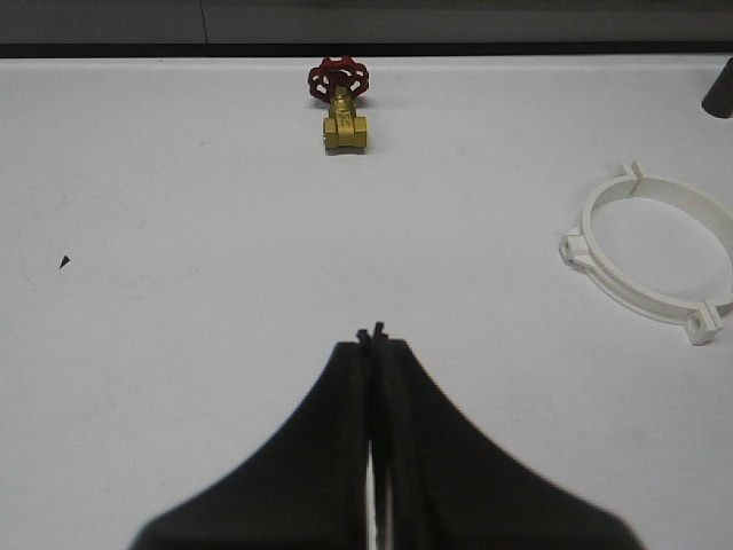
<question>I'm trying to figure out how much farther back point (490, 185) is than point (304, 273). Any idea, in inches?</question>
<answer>2.5</answer>
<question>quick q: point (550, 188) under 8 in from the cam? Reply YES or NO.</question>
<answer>NO</answer>
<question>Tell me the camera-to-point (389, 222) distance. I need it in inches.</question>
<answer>16.5</answer>
